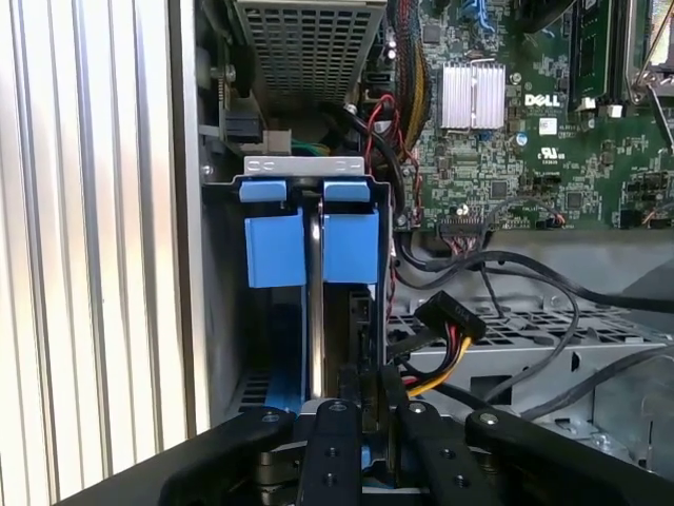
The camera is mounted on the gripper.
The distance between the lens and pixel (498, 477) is 9.6 cm.
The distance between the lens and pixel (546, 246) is 32.0 cm.
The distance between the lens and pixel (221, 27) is 15.9 cm.
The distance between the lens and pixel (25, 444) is 31.0 cm.
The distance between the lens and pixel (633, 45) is 29.6 cm.
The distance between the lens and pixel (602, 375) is 21.4 cm.
